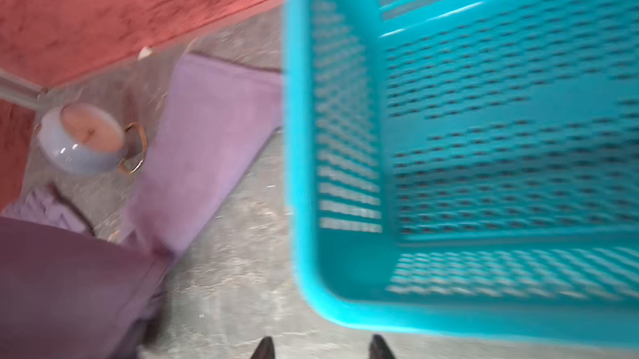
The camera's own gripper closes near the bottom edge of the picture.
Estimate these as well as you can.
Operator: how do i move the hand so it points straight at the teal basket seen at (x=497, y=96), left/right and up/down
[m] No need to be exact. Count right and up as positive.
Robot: +0.15, +0.06
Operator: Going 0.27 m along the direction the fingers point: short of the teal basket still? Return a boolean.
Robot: False
